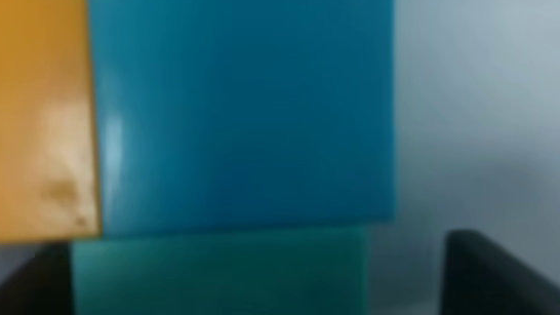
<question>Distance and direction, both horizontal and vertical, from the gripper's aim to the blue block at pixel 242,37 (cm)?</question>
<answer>left: 0.2 cm / up: 5.1 cm</answer>
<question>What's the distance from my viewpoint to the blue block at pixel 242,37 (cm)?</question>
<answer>roughly 8.3 cm</answer>
